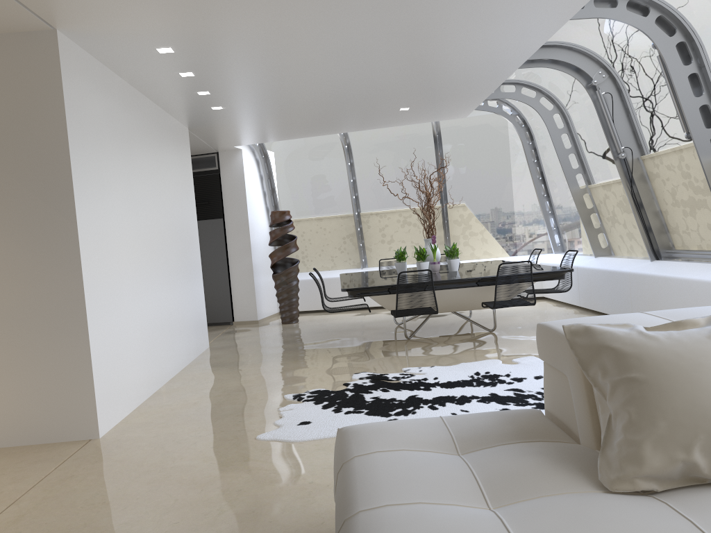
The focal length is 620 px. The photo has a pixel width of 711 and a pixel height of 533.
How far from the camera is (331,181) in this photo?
10.9m

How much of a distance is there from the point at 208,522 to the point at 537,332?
5.76 ft

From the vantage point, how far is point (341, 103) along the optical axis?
7.35 m

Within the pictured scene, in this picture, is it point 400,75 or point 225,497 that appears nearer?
point 225,497

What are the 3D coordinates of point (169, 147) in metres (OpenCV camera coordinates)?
(-2.13, -1.37, 7.07)

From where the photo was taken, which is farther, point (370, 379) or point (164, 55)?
point (370, 379)

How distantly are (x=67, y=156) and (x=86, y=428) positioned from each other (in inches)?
76.3

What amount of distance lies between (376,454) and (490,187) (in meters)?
8.78

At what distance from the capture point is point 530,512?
169cm

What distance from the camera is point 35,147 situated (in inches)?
170

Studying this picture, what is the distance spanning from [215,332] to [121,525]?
6737mm

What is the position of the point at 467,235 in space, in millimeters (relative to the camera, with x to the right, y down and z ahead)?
(1961, -540, 10771)

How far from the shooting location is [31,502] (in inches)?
131

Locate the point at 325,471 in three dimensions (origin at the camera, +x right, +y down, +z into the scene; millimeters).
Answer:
(-164, 1138, 3414)

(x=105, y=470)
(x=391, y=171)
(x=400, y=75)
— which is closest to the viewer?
(x=105, y=470)

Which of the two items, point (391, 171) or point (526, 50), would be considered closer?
point (526, 50)

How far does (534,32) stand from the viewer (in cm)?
528

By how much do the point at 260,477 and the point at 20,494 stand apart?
1.36 metres

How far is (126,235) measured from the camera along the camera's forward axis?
5.34m

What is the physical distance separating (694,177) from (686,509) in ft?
17.5

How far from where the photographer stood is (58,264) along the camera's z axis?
4.35 meters

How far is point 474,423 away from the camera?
2.49 meters

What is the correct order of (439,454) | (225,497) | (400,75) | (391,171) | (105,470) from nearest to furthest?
1. (439,454)
2. (225,497)
3. (105,470)
4. (400,75)
5. (391,171)
